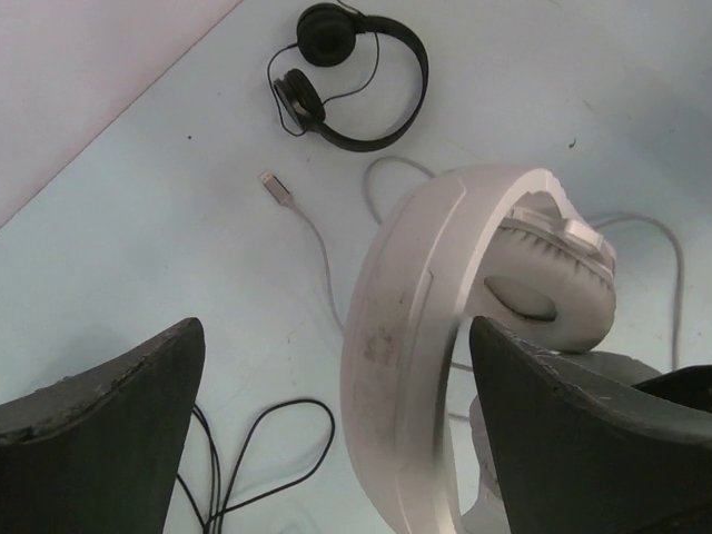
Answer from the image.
Query: Along the gripper's forward direction, how far do the fingertips have left to the white headset (cm)?
Result: 2.0 cm
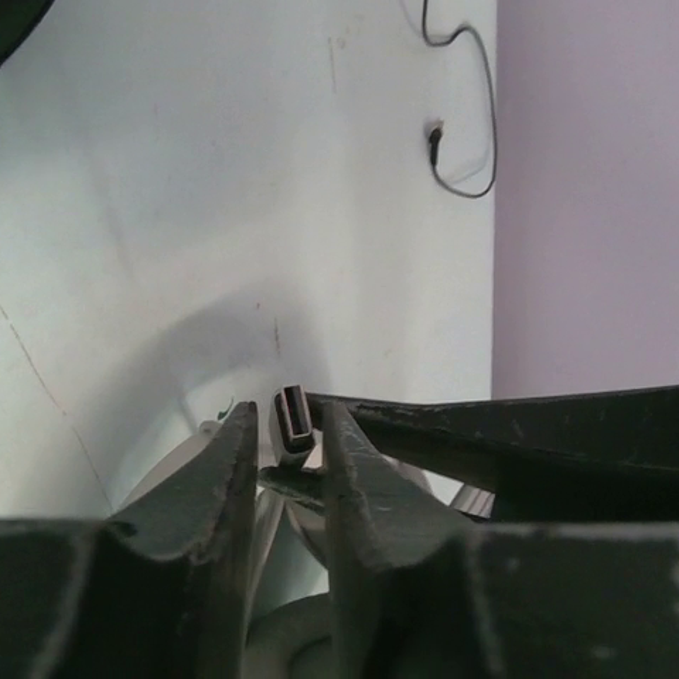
Query: Along the gripper's forward direction, how far do the fingertips have left to the black on-ear headphones at (464, 28)?
A: 36.0 cm B: 17.5 cm C: 25.1 cm
Result: A: 36.0 cm
